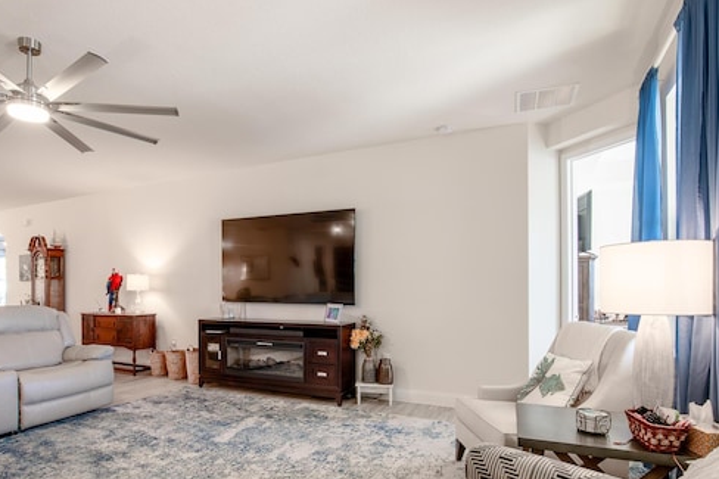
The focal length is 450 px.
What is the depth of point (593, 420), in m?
1.86
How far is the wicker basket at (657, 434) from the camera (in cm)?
162.8
